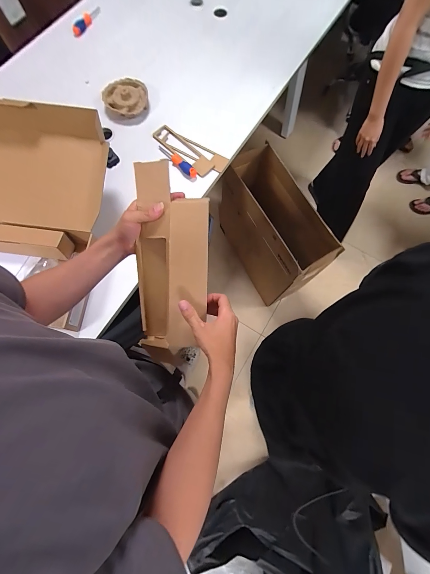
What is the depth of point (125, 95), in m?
0.908
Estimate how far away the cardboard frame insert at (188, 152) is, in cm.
91.5
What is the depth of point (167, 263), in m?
0.442
